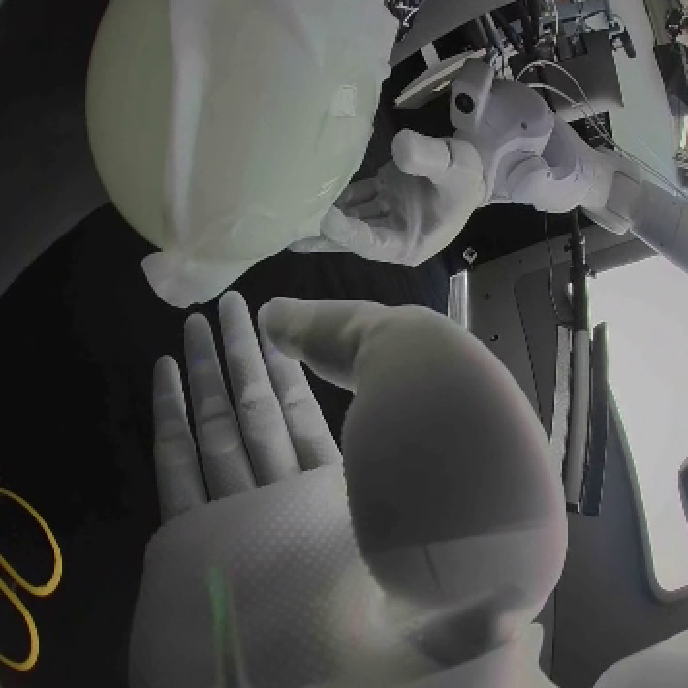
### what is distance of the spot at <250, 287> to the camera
74.1 centimeters.

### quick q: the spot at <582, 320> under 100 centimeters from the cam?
Yes.

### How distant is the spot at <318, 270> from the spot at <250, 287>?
36.7 centimeters.

